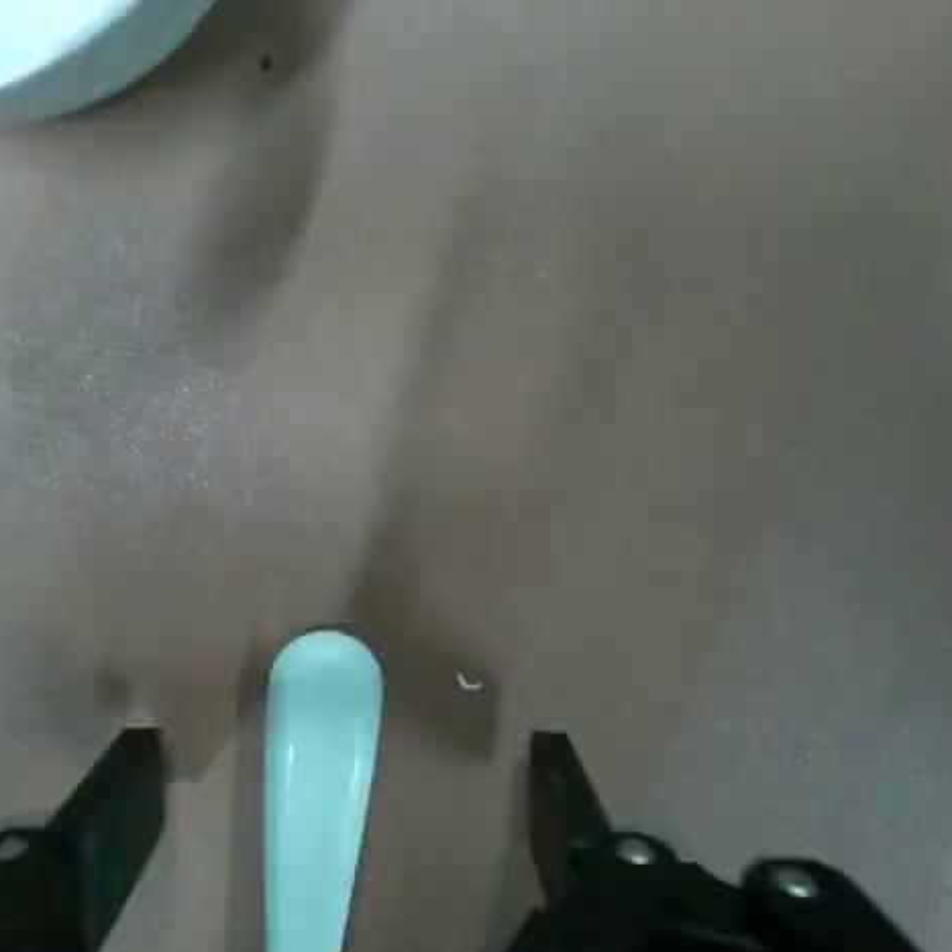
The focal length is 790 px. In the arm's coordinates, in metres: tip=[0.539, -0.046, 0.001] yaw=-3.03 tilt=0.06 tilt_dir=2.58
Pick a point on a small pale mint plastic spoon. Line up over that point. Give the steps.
Small pale mint plastic spoon: pixel (323, 785)
Where the gripper would land: (348, 757)
Error right in the image ≈ -0.004 m
Error up in the image ≈ -0.003 m
Image right, in the arm's axes = (cos(yaw), sin(yaw)) = (cos(-3.03), sin(-3.03)) = (-0.994, -0.111)
Image up, in the arm's axes = (-sin(yaw), cos(yaw)) = (0.111, -0.994)
Move = error right · image right + error up · image up = -0.004 · (-0.994, -0.111) + (-0.003) · (0.111, -0.994) = (0.004, 0.003) m
Target = tip + move = (0.539, -0.046) + (0.004, 0.003) = (0.543, -0.043) m
Length of the move = √(0.004² + 0.003²) = 0.005 m
Lined up to begin with (within 0.02 m)? 0.005 < 0.02, so yes
